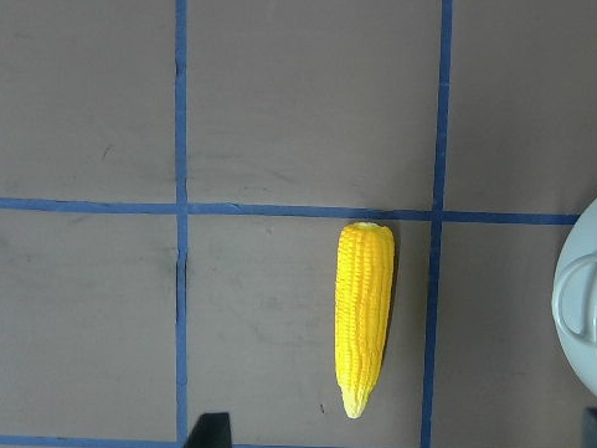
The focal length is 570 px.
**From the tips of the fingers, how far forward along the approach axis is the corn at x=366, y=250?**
I'd say 0.340 m.

